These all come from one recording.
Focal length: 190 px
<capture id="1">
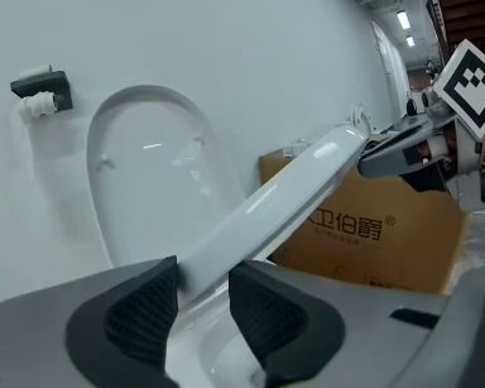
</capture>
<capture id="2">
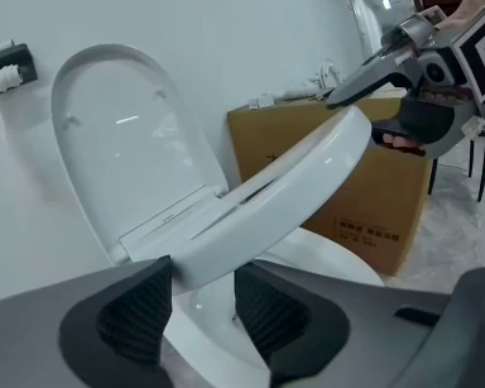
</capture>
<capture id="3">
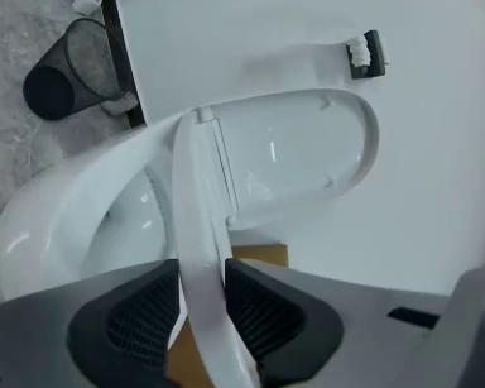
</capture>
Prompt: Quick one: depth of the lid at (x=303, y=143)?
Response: 56.2 centimeters

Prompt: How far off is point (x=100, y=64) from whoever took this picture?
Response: 58.3 centimeters

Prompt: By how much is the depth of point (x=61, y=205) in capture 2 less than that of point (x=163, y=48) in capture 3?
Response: 15.1 centimeters

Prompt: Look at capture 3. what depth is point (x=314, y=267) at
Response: 104.8 centimeters

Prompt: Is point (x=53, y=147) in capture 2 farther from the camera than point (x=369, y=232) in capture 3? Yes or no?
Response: no

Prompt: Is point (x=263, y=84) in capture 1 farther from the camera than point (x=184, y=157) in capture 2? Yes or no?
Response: yes

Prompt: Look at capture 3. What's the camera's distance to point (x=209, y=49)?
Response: 63.6 centimeters

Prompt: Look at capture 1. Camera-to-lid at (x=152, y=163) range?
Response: 42.7 centimeters

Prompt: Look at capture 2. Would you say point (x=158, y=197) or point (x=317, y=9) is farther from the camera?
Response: point (x=317, y=9)

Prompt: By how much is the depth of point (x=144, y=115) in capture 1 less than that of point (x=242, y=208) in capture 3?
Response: 20.9 centimeters

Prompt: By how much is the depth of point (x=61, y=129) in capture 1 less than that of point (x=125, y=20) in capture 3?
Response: 16.1 centimeters

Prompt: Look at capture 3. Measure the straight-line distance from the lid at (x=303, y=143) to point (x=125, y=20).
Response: 96.8 centimeters

